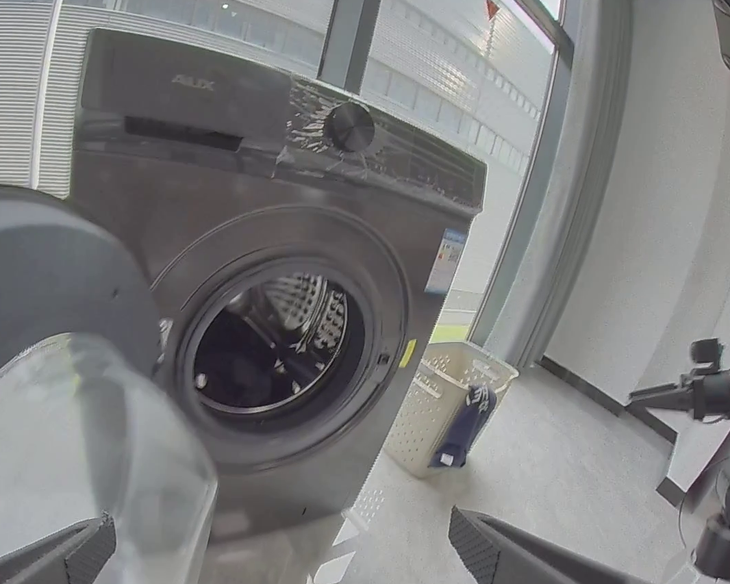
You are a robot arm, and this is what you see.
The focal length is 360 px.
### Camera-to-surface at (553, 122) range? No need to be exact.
Roughly 6 ft.

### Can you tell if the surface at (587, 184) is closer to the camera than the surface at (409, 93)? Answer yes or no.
No.

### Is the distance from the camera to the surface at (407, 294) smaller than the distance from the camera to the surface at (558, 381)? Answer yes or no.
Yes.

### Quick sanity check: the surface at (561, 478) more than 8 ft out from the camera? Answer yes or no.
No.

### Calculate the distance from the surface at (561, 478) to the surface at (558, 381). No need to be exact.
Roughly 4 ft.

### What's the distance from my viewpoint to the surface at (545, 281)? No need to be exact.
Roughly 7 ft.

